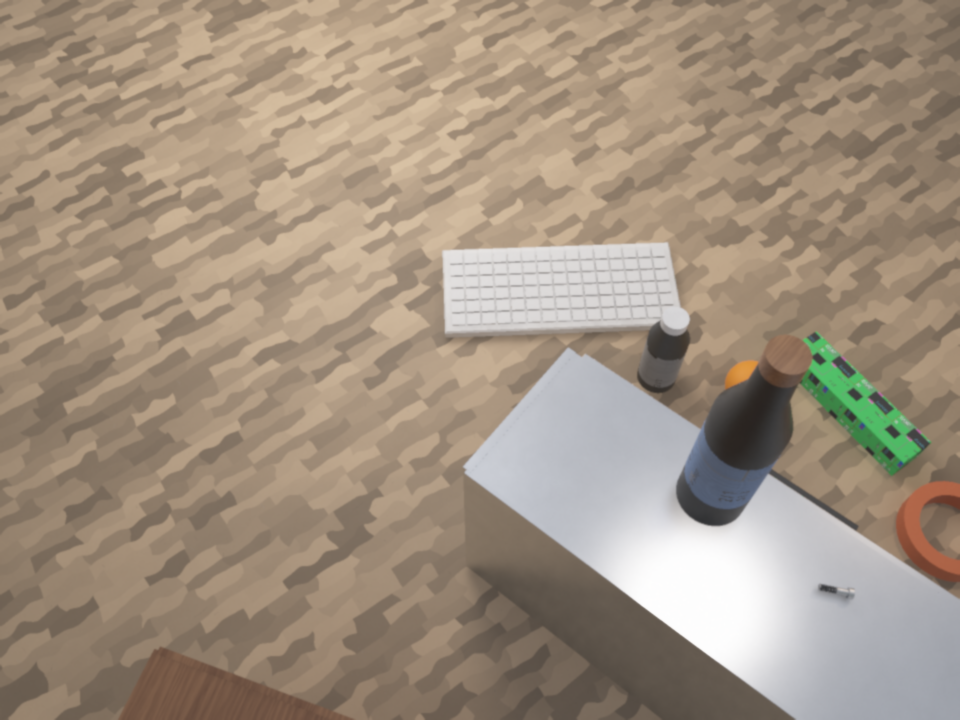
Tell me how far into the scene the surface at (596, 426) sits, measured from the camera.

32.7 inches.

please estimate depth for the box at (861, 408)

42.7 inches.

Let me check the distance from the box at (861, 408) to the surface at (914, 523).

5.6 inches.

